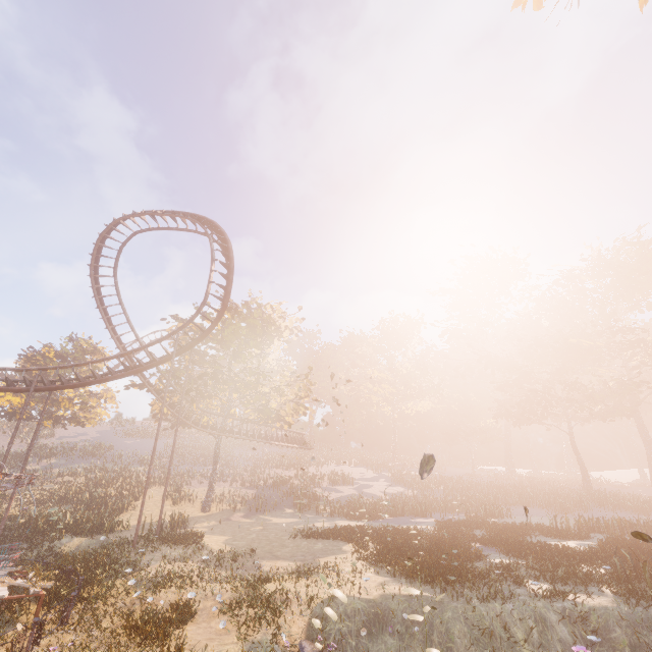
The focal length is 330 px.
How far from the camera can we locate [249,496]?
102 feet

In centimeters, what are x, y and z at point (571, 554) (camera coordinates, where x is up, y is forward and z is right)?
(-987, 1407, 1057)

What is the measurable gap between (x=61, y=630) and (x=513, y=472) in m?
62.3

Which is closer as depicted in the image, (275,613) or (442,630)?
(442,630)

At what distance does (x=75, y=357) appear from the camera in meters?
37.0

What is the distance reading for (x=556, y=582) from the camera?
11.0 meters

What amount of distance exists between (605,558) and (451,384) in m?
51.7

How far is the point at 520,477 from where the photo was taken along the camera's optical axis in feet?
173

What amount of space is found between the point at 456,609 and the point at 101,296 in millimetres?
30656

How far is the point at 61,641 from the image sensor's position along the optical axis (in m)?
8.30

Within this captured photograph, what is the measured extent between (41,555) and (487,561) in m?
22.4

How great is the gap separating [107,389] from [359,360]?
1607 inches

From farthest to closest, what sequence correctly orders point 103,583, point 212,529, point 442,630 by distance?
point 212,529, point 103,583, point 442,630

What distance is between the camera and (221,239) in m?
24.4

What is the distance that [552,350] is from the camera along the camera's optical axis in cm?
4619

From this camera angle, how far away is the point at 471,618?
8.71 metres

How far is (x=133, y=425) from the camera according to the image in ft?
235

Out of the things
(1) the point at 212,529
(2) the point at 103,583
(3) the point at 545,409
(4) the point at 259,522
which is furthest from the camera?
(3) the point at 545,409

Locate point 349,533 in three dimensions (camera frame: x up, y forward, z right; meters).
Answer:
(-11.58, 18.20, 1.34)

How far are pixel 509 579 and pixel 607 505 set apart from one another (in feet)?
105

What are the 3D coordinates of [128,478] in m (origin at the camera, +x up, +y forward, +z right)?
(-16.53, 35.38, -21.39)

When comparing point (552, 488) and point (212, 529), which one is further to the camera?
point (552, 488)

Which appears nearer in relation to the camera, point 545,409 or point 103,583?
point 103,583
